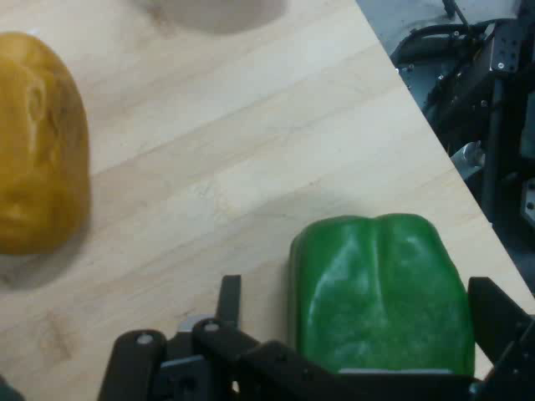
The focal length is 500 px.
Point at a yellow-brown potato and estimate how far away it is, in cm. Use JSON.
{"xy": [38, 142], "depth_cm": 19.5}
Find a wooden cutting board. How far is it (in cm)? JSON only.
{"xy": [226, 142], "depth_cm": 24.3}
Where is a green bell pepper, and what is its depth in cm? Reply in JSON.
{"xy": [380, 292], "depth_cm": 16.9}
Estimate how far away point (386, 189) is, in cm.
24.0
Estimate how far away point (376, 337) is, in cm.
16.4
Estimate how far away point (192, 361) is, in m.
0.120
